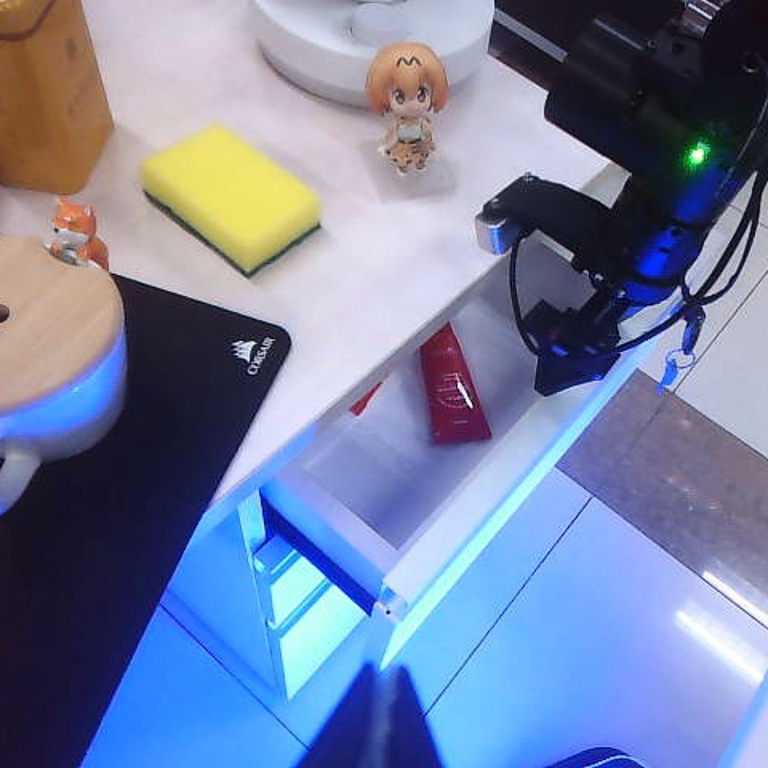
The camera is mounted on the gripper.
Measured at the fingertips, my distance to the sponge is 428 millimetres.
